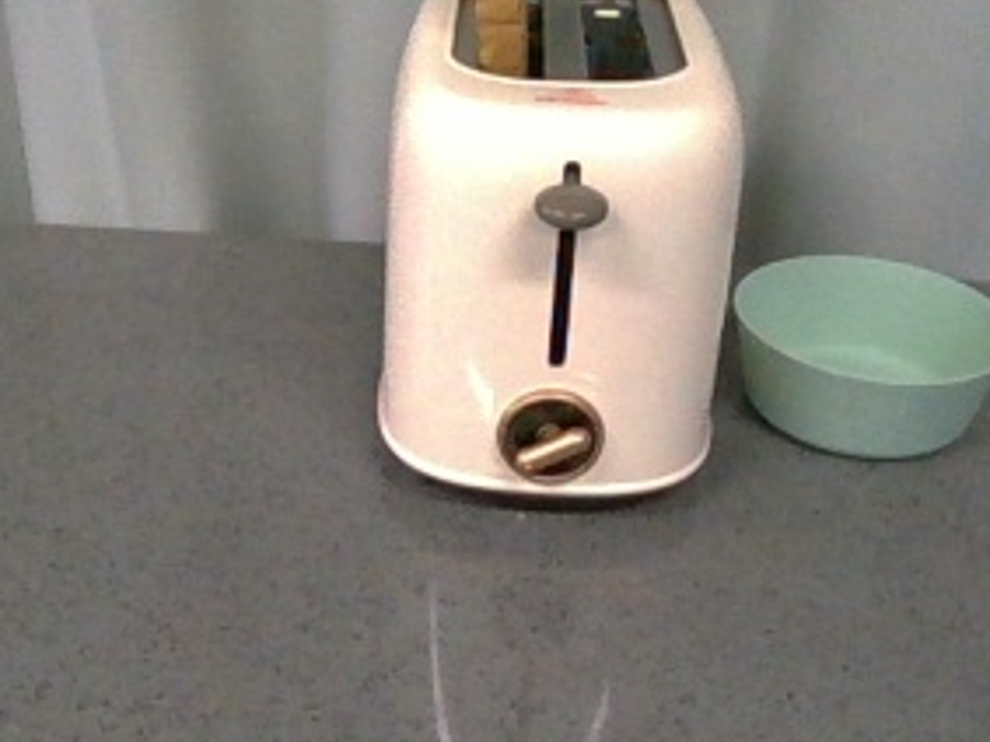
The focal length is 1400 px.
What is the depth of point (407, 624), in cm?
49.7
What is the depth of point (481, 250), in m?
0.49
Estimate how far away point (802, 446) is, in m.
0.60
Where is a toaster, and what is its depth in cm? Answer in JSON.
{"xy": [561, 194], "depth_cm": 46.2}
